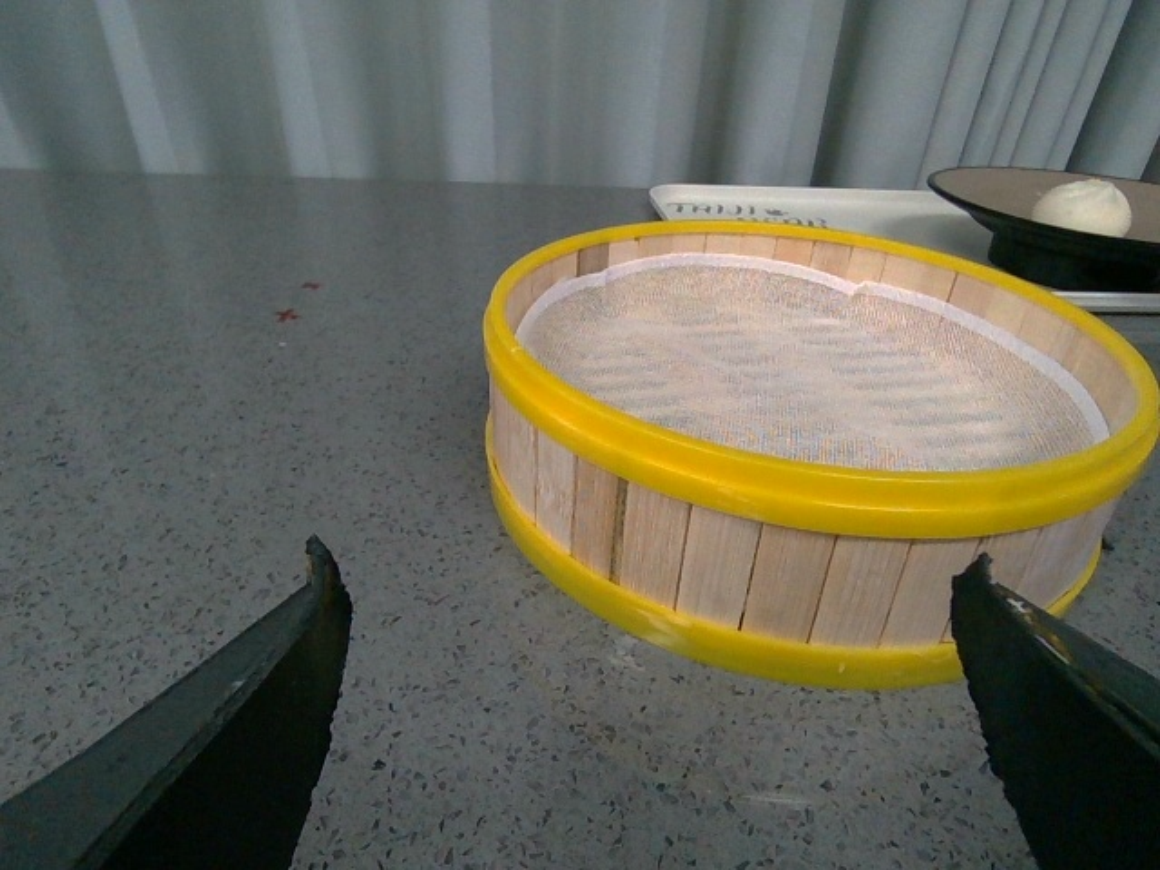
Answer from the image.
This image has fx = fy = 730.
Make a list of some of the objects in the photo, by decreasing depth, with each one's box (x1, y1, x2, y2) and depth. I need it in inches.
white tray: [651, 185, 1160, 314]; 25.8 in
white ball: [1031, 179, 1133, 237]; 18.3 in
yellow rimmed wooden basket: [484, 221, 1160, 689]; 7.2 in

